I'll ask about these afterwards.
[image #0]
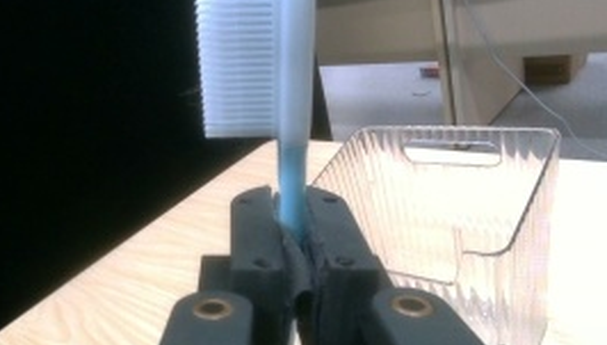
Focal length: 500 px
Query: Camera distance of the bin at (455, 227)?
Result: Somewhere near 31.5 centimetres.
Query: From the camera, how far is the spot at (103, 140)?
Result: Its depth is about 72.0 centimetres.
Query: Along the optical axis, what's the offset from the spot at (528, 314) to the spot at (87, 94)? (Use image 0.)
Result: 45.1 centimetres behind.
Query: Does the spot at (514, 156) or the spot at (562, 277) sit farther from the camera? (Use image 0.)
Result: the spot at (562, 277)
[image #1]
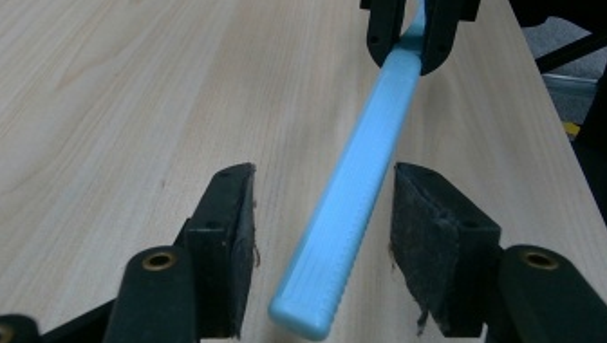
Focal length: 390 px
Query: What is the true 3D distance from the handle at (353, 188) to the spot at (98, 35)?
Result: They're about 20.1 centimetres apart.
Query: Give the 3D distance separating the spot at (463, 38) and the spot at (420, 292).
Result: About 21.3 centimetres, straight-line.
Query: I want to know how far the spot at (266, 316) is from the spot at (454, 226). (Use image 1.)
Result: They're about 8.6 centimetres apart.
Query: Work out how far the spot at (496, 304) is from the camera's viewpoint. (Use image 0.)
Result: The camera is 21.4 centimetres from the spot at (496, 304).
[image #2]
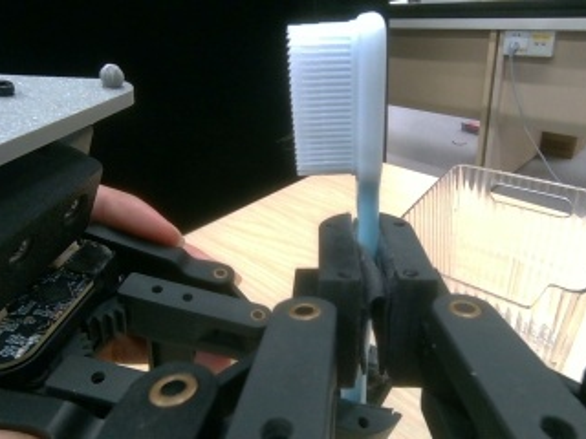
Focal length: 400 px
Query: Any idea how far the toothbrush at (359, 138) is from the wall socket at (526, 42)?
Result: It comes to 163.0 centimetres.
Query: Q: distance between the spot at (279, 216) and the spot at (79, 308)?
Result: 37.0 centimetres
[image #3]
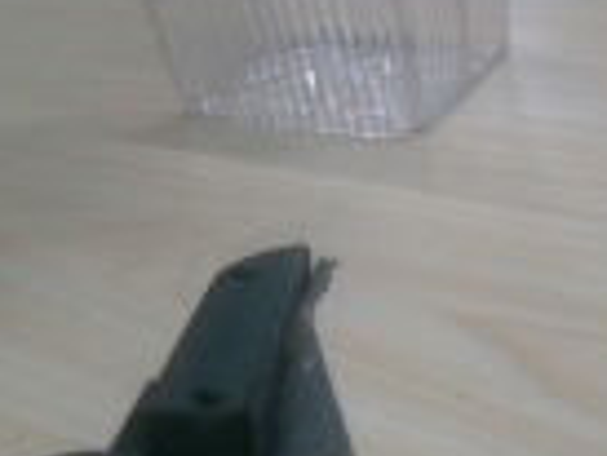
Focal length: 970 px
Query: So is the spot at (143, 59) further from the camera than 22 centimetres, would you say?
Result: yes
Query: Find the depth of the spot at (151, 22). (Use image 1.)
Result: 23.4 centimetres.
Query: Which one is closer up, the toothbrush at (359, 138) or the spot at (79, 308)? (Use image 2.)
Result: The toothbrush at (359, 138), by the look of it.
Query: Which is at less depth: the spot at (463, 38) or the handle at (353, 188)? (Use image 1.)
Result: Looks like the handle at (353, 188).
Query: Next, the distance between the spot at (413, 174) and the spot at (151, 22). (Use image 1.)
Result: Looks like 20.4 centimetres.
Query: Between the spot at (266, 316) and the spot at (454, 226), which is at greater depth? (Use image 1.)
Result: The spot at (266, 316) is farther.
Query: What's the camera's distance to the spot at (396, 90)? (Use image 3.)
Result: Maybe 30.0 centimetres.
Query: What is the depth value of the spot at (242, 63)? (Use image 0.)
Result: Close to 8.4 centimetres.
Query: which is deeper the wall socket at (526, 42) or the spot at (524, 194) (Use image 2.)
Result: The wall socket at (526, 42) is farther.
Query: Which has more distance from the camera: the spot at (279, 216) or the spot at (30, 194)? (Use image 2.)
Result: The more distant is the spot at (279, 216).
